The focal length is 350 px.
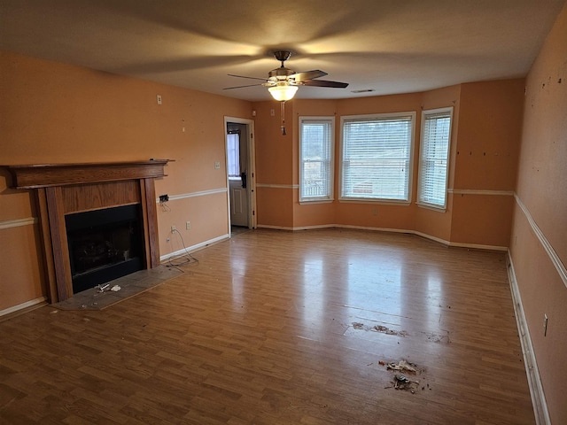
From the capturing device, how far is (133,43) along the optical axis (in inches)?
122

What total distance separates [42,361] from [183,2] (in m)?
2.77

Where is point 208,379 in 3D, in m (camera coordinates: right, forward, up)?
(-0.52, 2.38, -1.15)

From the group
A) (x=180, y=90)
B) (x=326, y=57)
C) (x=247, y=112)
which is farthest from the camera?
(x=247, y=112)

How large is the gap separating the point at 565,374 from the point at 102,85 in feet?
15.8

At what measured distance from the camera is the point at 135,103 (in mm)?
4488

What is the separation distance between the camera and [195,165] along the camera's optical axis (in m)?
5.54

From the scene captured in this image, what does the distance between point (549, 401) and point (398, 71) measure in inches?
145

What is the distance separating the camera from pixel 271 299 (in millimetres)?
3656

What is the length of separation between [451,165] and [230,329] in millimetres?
4335

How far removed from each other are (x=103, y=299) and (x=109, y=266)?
68 centimetres

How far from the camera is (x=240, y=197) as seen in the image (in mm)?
7203

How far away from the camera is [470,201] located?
5387mm

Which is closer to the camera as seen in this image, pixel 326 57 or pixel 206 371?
pixel 206 371

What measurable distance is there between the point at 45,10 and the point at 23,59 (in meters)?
1.33

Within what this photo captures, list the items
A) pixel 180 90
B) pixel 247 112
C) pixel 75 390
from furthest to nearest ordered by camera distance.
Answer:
pixel 247 112, pixel 180 90, pixel 75 390

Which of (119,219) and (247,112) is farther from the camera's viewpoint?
(247,112)

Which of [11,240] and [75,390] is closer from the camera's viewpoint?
[75,390]

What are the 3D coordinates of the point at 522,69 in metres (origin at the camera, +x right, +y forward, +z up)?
(2.94, 4.25, 1.76)

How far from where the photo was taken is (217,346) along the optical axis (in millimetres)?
2783

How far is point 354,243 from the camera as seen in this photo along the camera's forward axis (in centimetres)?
598

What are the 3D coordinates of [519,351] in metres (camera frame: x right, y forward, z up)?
(1.81, 2.66, -1.07)

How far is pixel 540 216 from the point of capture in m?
2.62
